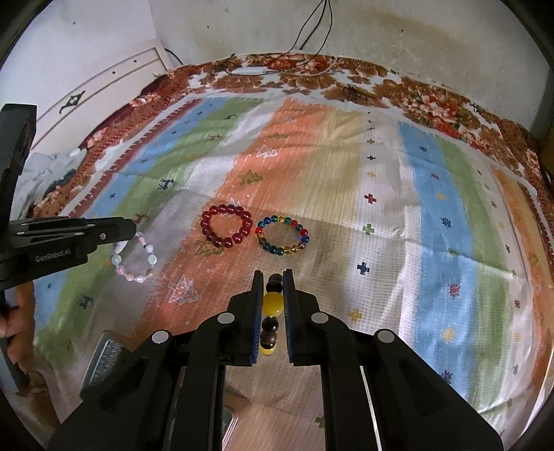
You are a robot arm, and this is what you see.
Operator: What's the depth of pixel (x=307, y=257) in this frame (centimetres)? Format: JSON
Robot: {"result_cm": 24.6}
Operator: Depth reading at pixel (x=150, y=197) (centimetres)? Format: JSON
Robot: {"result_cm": 31.8}
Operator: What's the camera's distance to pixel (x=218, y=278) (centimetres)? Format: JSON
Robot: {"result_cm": 23.4}
